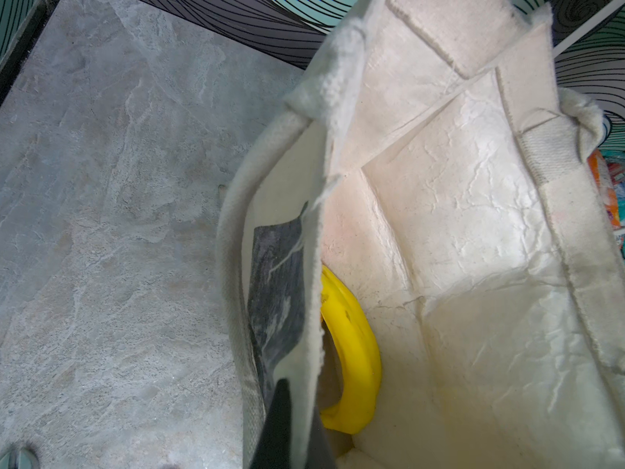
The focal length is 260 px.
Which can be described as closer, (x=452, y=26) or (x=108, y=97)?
(x=452, y=26)

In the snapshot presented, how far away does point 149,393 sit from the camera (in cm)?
24.9

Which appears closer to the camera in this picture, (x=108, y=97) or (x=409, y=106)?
(x=409, y=106)

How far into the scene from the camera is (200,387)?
10.65 inches

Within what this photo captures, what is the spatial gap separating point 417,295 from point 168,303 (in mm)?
268

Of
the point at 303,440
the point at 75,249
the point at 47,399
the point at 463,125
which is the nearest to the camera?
the point at 303,440

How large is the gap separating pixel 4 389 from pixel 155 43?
42.4cm

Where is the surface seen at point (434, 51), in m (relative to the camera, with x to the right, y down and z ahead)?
(0.059, -0.083, 0.135)

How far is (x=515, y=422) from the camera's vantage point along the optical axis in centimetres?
21.4

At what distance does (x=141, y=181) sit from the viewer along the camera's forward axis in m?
0.304

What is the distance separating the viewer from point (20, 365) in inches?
8.39

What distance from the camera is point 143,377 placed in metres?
0.251

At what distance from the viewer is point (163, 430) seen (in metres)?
0.246

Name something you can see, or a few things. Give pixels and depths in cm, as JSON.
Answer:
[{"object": "banana", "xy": [358, 345], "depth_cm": 25.6}]

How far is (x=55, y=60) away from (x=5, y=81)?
58 mm

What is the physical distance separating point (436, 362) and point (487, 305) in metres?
0.070

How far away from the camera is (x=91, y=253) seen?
0.260 metres

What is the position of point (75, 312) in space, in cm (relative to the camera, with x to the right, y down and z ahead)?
(-23.8, 7.3, 24.1)
